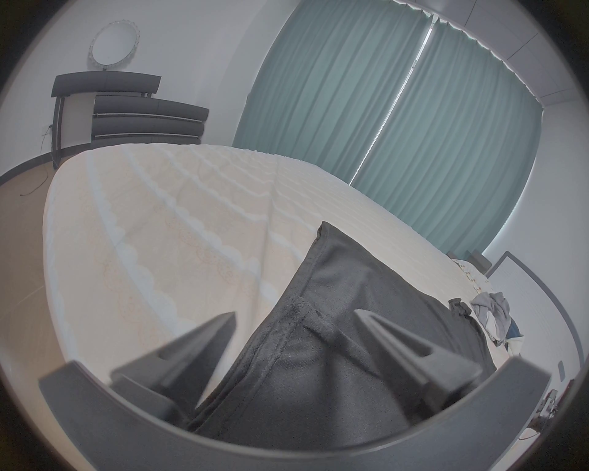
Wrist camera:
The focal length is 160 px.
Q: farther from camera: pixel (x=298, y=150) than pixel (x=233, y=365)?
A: yes
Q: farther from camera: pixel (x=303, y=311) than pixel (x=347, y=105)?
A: no
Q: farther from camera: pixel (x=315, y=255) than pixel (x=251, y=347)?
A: yes
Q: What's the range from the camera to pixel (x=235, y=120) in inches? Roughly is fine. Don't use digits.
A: sixty-eight inches
